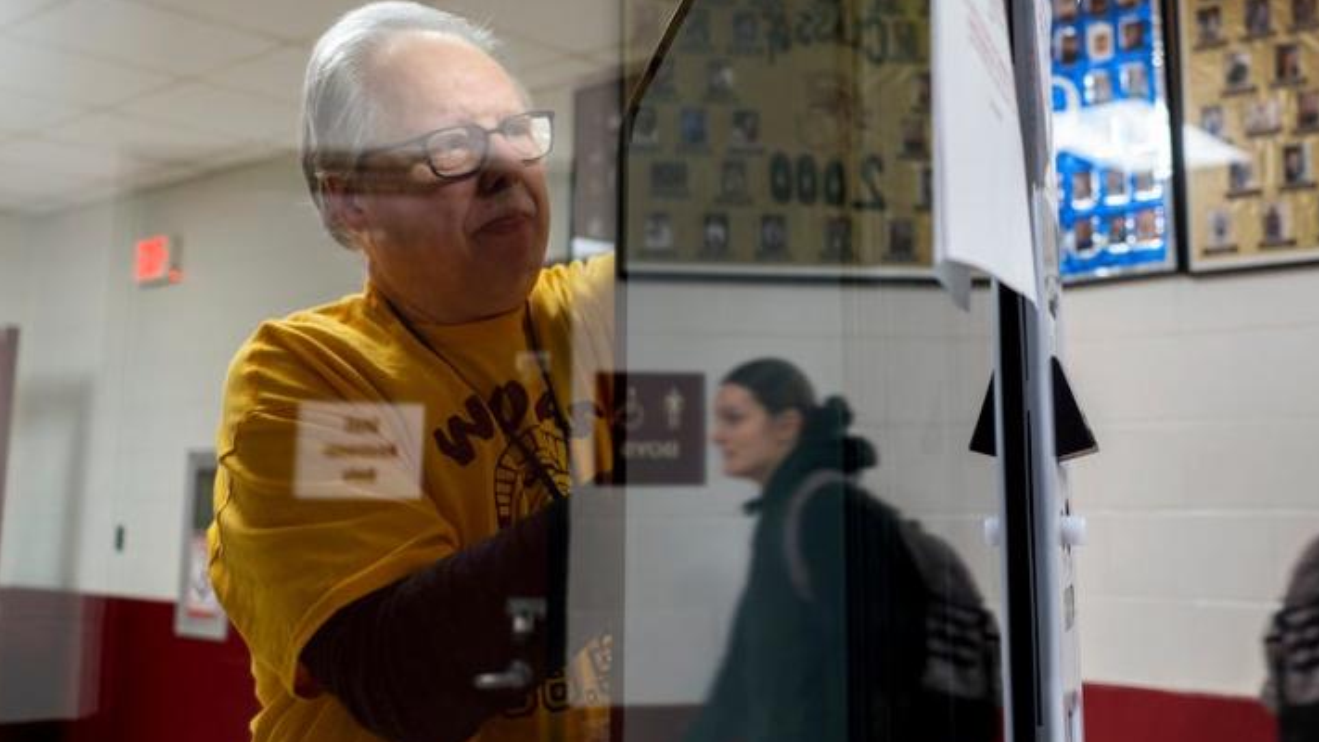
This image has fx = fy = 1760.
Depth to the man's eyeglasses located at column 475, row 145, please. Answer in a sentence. The man's eyeglasses located at column 475, row 145 sits 106.1 cm from the camera.
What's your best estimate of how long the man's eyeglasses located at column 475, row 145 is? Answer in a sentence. The actual length of the man's eyeglasses located at column 475, row 145 is close to 12.0 cm.
